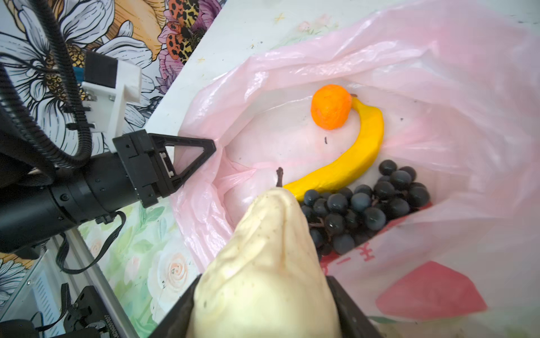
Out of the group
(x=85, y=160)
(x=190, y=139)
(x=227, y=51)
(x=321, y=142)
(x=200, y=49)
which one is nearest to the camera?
(x=85, y=160)

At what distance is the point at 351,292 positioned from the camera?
149 millimetres

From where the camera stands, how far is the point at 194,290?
78 mm

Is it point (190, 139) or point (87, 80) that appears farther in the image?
point (190, 139)

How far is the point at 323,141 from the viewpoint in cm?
26.9

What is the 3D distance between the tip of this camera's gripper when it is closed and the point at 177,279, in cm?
24.7

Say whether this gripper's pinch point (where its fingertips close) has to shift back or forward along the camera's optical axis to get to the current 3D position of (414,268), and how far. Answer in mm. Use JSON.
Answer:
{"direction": "forward", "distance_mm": 42}

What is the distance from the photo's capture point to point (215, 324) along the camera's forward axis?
0.062m

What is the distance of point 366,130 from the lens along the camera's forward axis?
0.226m

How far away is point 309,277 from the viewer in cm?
7.0

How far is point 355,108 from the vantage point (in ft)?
0.840

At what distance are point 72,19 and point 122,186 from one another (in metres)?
0.403

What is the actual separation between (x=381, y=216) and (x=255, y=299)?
144 millimetres

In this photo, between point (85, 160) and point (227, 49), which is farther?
point (227, 49)

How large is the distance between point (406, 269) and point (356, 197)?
6.4 centimetres

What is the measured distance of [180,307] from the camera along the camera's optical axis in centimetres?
7.0

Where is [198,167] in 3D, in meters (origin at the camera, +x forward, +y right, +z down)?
(0.250, -0.087, -0.014)

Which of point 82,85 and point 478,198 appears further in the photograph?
point 82,85

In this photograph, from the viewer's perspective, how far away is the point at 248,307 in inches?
2.39

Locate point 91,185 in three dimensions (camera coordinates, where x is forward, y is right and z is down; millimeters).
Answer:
(171, -156, 5)

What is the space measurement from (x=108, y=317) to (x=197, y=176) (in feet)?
0.894

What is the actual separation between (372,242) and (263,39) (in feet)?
1.342

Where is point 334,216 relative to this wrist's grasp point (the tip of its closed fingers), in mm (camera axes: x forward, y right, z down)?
(80, 66, -18)

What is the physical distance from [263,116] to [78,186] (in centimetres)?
24.9

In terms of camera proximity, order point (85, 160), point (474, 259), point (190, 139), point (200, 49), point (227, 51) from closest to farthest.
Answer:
1. point (474, 259)
2. point (85, 160)
3. point (190, 139)
4. point (227, 51)
5. point (200, 49)

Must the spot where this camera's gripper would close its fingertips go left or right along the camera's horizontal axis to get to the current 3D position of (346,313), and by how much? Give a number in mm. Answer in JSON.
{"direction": "right", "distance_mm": 30}

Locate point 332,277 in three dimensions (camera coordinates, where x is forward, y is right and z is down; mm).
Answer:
(87, 31, 42)
